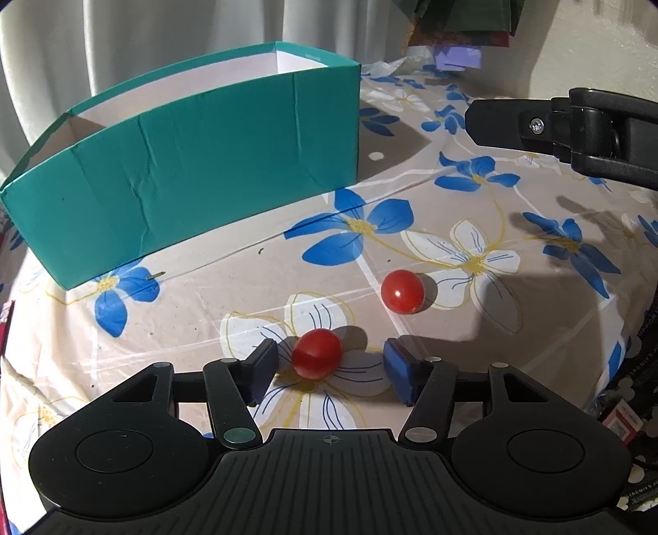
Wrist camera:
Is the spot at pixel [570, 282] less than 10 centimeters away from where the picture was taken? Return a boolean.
false
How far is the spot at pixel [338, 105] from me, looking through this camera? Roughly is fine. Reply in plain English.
I'd say 20 centimeters.
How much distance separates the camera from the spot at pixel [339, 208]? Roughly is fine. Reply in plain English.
Estimated at 25 centimeters.
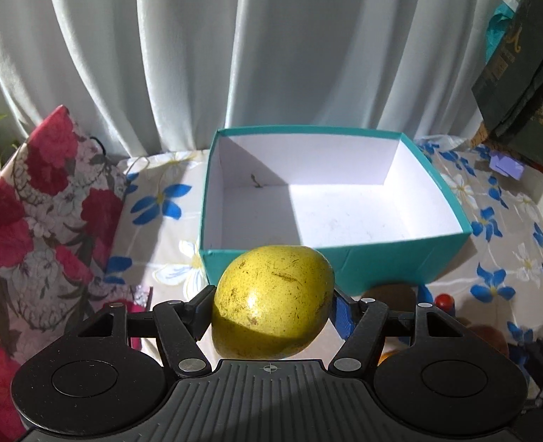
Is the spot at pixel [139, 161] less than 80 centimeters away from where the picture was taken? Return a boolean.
true
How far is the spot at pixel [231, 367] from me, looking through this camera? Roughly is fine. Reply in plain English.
I'd say 6 centimeters.
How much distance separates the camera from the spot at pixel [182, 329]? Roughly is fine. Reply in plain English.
Estimated at 8 centimeters.
